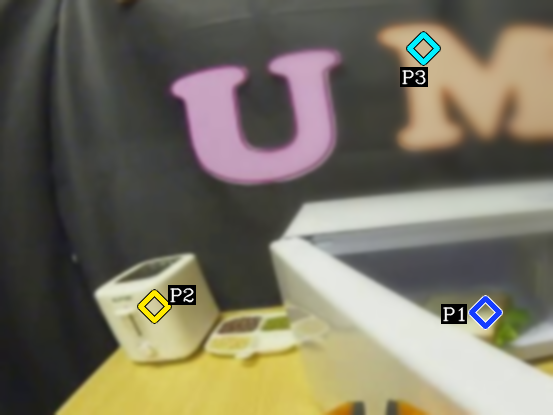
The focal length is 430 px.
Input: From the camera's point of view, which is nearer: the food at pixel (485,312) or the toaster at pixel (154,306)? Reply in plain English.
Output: Comparing the food at pixel (485,312) with the toaster at pixel (154,306), the nearer to the camera is the food.
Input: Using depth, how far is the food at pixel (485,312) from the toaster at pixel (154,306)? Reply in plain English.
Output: Measured point to point, the food at pixel (485,312) and the toaster at pixel (154,306) are 44.4 centimetres apart.
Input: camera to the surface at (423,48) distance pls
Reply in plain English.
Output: In this image, the depth of the surface at (423,48) is roughly 66.1 centimetres.
